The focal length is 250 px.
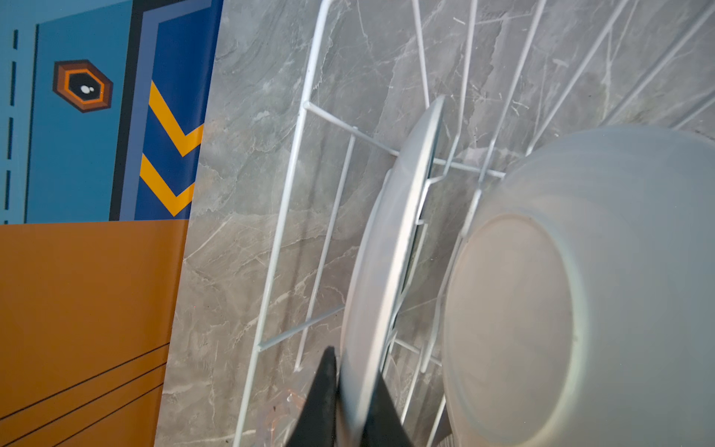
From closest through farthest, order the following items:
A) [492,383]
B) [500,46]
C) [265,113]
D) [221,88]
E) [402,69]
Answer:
[492,383]
[500,46]
[402,69]
[265,113]
[221,88]

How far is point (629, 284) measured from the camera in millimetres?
71

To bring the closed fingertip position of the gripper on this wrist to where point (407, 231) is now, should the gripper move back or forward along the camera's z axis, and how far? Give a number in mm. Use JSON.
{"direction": "back", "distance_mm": 31}

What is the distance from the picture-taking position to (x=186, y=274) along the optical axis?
1.193 feet

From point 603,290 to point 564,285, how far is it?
0.011m

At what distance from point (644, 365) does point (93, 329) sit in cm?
48.4

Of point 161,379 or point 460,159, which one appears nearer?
point 460,159

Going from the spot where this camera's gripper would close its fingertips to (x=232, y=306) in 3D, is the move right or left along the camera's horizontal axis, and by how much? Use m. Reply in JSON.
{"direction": "left", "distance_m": 0.152}

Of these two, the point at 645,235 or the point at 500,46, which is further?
the point at 500,46

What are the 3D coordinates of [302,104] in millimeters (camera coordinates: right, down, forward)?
(-27, -62, 143)

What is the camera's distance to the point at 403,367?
0.776ft

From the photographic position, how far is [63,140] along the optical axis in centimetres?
25.2

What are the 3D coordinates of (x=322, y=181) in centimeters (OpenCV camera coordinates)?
(-2.8, -3.7, 26.9)

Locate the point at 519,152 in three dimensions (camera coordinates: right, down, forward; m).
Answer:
(0.133, -0.049, 0.195)

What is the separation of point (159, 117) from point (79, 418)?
1.262 ft

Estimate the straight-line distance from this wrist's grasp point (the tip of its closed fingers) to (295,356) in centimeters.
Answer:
22.6

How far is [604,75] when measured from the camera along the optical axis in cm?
17.4

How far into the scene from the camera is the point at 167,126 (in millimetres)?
330

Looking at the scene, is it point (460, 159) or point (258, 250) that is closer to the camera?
point (460, 159)

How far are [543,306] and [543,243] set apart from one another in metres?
0.023

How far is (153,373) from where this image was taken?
408 mm

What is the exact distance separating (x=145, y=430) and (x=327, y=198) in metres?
0.501

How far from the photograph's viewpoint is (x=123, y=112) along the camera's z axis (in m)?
0.287

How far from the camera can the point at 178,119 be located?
339 mm

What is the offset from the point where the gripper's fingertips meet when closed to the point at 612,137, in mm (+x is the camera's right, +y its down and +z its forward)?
(100, -80, 0)

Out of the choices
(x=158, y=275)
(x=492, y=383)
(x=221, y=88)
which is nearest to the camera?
(x=492, y=383)

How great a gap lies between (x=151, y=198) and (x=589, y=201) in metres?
0.430
